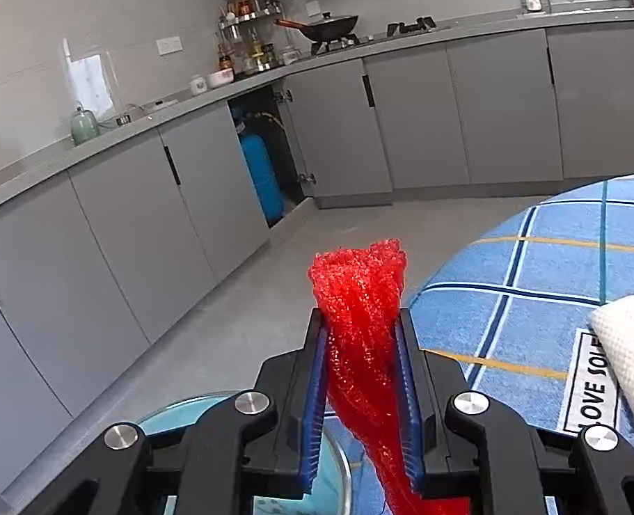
(1) Say which is more distant from the camera: the spot at (605, 223) or the spot at (599, 27).
Solution: the spot at (599, 27)
(2) Say which is more distant from the camera: the spot at (17, 142) or the spot at (341, 12).
Solution: the spot at (341, 12)
(3) Say which is more distant from the camera: the spot at (531, 373) or the spot at (537, 83).
Solution: the spot at (537, 83)
(4) Is the camera more than 0.4 meters away from the spot at (0, 258)?
Solution: yep
